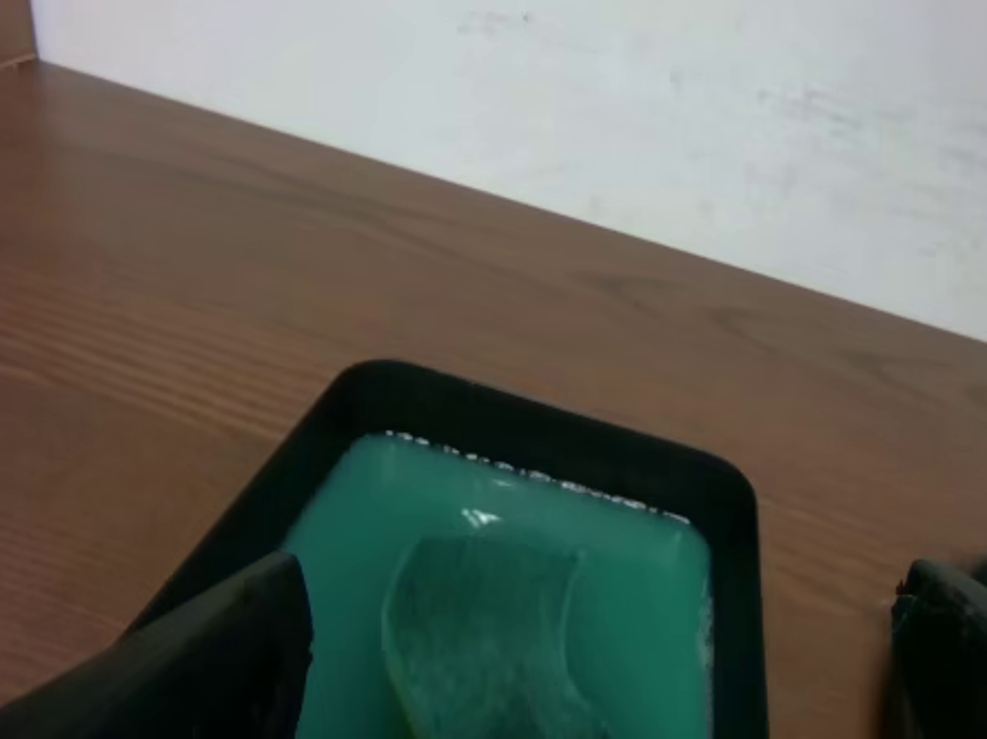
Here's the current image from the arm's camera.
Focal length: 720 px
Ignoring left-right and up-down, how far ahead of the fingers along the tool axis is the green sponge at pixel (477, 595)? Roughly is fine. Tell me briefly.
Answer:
12 centimeters more.
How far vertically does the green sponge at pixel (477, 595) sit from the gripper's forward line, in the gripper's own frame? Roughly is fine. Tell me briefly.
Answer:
A correction of 13 centimeters down.
